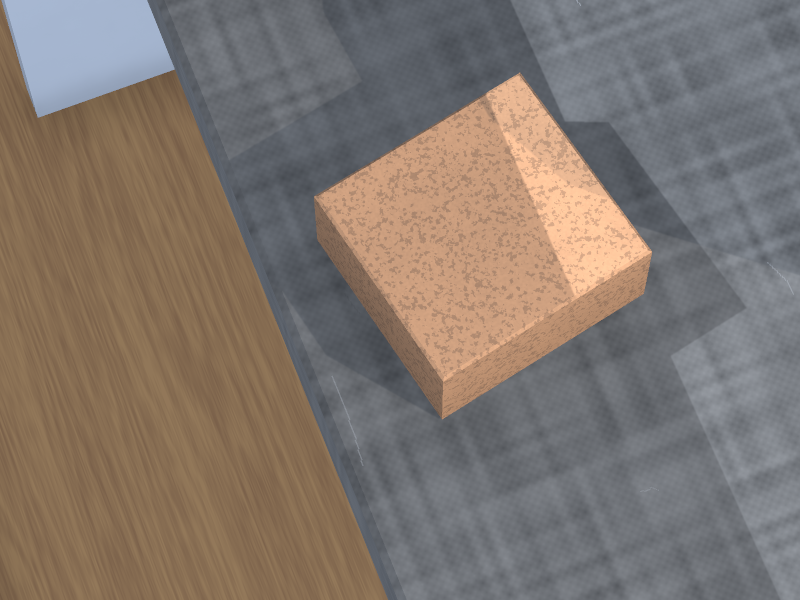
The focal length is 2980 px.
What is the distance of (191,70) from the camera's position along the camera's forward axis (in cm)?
81.3

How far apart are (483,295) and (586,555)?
0.237 feet

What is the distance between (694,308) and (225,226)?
96.4cm

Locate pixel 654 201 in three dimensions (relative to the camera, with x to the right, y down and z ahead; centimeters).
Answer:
(6.8, -2.6, 79.8)

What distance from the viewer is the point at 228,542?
1.666 meters

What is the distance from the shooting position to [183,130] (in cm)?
175.5

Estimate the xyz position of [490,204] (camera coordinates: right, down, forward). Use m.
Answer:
(0.023, -0.024, 0.764)

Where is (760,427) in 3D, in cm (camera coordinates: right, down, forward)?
(9.4, 3.3, 77.6)

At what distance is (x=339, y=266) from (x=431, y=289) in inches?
1.55

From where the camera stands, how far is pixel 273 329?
67.36 inches

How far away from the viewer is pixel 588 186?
2.512ft

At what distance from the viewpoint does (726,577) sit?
2.498ft

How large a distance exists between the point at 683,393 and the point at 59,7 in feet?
3.032

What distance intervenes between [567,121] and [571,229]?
0.054 metres

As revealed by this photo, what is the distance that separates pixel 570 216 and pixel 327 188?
63 mm

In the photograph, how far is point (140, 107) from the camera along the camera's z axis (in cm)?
176.1

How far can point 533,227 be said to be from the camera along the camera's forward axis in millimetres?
762

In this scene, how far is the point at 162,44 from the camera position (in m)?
1.734
